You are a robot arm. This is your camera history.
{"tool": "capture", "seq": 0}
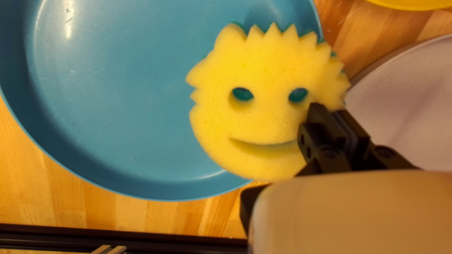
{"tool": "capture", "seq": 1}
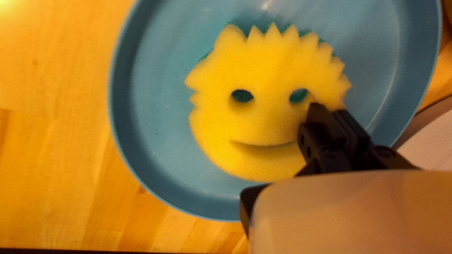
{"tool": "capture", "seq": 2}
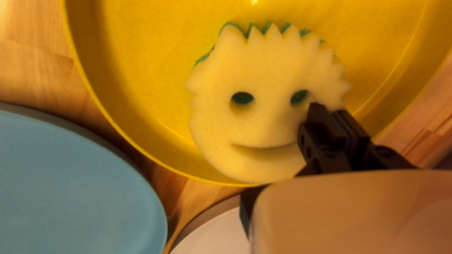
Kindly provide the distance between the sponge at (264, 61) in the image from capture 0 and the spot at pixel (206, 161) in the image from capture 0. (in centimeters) ~15.5 centimeters
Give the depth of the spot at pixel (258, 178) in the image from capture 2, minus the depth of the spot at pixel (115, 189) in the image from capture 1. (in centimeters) -5.7 centimeters
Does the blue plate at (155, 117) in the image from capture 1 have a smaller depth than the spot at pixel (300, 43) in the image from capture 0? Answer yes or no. No
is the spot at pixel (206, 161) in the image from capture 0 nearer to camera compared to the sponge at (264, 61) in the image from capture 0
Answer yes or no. No
